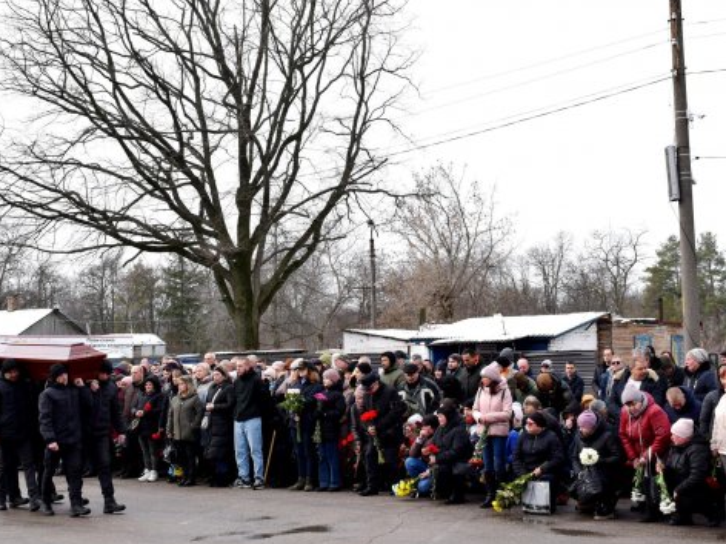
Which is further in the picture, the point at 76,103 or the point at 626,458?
the point at 76,103

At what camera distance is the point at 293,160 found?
119 ft

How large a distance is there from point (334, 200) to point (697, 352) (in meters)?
22.6

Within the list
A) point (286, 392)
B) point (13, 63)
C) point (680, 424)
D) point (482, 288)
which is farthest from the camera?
point (482, 288)

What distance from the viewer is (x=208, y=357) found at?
19.8 meters

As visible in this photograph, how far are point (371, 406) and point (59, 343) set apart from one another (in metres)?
4.57

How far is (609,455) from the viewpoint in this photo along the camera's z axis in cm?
1312

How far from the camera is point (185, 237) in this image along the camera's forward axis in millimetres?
34436

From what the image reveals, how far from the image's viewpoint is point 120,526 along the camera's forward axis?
13007 millimetres

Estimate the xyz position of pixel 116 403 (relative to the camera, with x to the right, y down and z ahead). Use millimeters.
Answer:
(-3522, 1877, 15207)

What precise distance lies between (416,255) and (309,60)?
74.1 feet

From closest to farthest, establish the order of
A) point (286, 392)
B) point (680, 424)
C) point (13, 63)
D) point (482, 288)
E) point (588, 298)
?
1. point (680, 424)
2. point (286, 392)
3. point (13, 63)
4. point (482, 288)
5. point (588, 298)

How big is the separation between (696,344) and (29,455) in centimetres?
1202

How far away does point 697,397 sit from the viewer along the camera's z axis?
14.4m

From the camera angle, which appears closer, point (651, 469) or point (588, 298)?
point (651, 469)

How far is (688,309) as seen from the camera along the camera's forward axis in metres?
19.8

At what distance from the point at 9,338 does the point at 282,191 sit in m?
21.0

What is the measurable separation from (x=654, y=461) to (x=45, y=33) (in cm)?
2553

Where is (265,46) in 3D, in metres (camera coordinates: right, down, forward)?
(-3.18, -7.34, 34.92)

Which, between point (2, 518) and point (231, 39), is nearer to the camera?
point (2, 518)

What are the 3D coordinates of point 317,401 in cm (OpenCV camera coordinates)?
(-70, 201, 1657)

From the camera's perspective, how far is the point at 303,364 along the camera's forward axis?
1724 centimetres

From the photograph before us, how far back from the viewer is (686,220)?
19.9 metres
